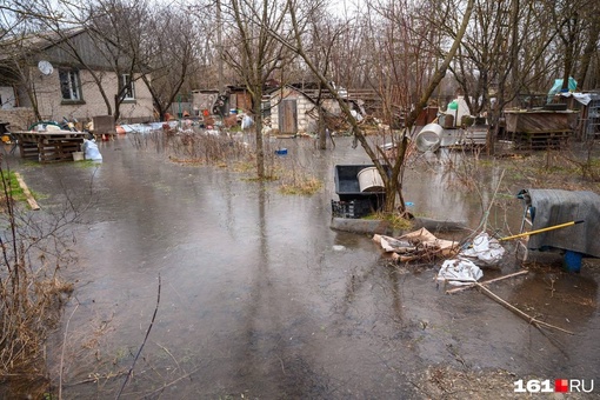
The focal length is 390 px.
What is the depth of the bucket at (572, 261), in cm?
456.6
